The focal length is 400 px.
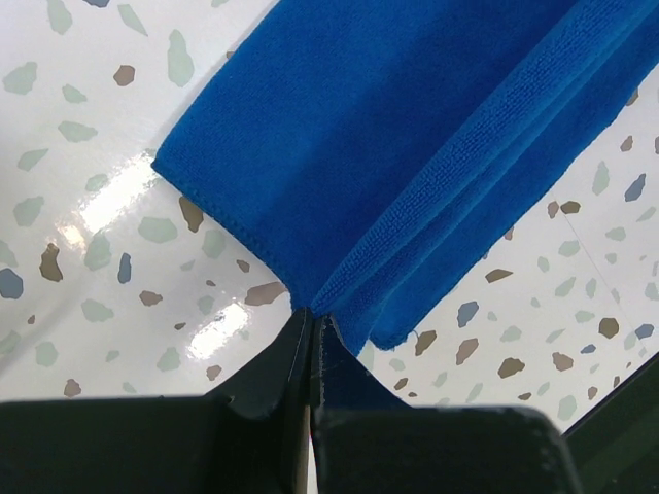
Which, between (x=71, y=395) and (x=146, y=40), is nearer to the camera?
(x=146, y=40)

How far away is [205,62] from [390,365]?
19.9 cm

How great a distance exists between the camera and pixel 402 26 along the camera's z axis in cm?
19.4

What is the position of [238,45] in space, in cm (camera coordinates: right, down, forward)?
(-4.7, -9.8, 19.0)

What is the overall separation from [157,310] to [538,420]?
0.702ft

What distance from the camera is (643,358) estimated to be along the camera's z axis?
11.57 inches

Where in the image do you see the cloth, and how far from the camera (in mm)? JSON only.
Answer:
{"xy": [411, 133], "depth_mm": 205}

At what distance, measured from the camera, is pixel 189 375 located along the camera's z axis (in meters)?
0.23

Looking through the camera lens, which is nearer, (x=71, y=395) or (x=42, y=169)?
(x=42, y=169)

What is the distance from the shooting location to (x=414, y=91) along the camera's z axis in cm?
20.1

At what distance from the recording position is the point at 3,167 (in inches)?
7.22

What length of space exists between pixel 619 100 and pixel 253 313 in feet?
0.79

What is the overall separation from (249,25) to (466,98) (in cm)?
11.2

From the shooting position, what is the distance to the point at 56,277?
20.0 centimetres

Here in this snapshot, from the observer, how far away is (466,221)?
0.23 m

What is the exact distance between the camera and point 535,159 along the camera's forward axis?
0.751 ft

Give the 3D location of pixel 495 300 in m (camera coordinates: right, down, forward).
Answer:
(0.102, 0.032, 0.255)

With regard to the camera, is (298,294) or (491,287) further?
(491,287)
